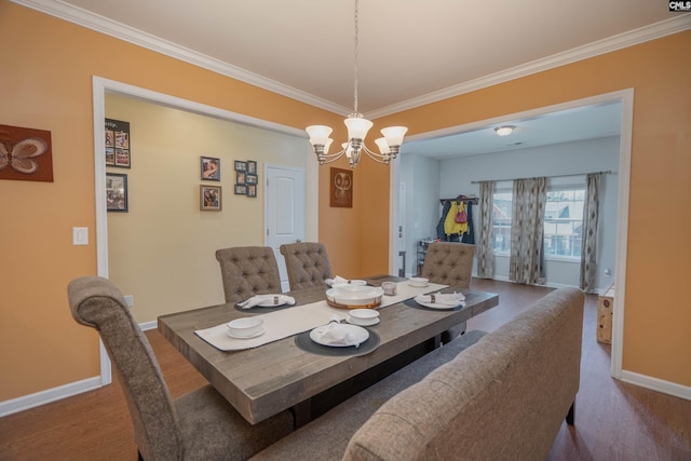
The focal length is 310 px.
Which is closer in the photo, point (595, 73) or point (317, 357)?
point (317, 357)

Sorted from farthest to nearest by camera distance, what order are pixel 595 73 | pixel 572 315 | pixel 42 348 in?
pixel 595 73 > pixel 42 348 > pixel 572 315

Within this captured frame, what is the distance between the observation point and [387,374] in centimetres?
195

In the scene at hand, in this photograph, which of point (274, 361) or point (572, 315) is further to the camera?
point (572, 315)

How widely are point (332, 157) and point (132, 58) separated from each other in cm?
174

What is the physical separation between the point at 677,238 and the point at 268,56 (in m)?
3.44

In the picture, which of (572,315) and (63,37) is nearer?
(572,315)

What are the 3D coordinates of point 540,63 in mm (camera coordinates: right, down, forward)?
(1713, -1471, 2705)

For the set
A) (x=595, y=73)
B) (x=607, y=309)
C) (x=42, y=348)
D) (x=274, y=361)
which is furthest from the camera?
(x=607, y=309)

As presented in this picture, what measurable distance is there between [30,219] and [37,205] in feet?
0.32

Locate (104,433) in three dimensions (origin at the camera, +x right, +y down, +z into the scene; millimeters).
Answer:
(-1414, 1189, 1803)

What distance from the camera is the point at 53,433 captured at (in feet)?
5.89

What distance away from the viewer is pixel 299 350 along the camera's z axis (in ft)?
4.00

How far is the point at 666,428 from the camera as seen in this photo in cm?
188

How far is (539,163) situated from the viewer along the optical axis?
5867 millimetres

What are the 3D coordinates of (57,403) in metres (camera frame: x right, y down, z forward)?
(-1.94, 1.17, 2.08)

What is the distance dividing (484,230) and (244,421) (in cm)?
629

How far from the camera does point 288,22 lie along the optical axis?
2188 mm

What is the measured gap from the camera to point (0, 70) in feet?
6.22

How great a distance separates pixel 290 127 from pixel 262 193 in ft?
4.28

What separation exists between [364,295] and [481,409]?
120cm

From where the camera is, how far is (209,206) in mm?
3822

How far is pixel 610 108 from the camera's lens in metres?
3.79
